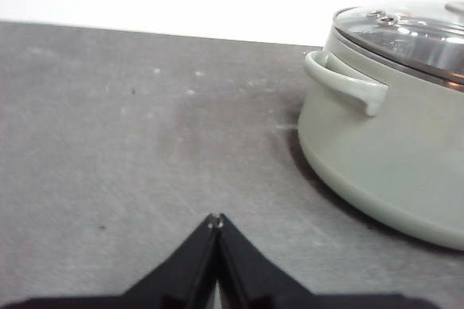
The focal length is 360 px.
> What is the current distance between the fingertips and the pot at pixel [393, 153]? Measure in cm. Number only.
18.3
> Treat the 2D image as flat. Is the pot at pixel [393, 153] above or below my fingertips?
above
